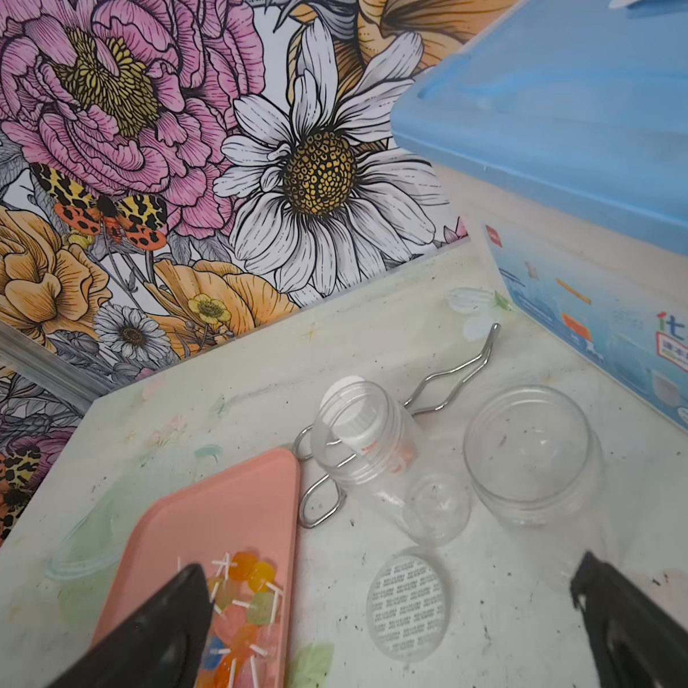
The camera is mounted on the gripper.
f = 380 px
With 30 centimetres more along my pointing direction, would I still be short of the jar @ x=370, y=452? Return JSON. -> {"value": false}
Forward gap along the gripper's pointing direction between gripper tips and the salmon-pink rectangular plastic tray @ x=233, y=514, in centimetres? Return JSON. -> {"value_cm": 20.9}
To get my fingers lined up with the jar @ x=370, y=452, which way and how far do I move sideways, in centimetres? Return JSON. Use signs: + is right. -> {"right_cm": -2.2}
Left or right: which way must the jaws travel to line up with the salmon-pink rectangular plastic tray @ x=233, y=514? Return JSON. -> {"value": "left"}
